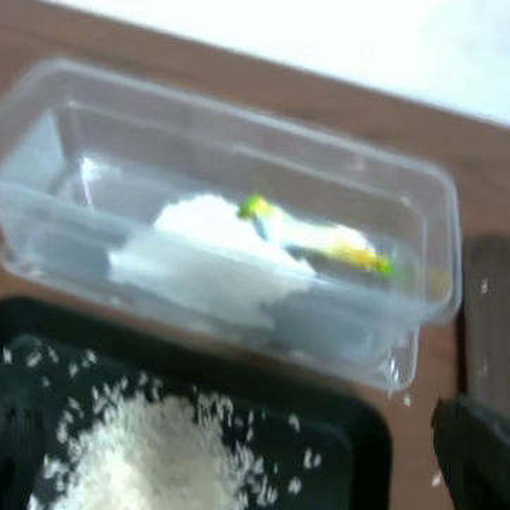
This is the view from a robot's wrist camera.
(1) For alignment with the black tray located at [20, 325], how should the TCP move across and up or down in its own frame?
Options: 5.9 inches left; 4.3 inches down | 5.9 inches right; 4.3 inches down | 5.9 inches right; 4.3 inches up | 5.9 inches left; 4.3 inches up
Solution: 5.9 inches left; 4.3 inches down
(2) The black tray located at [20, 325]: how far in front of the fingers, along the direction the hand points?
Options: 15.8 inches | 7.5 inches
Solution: 7.5 inches
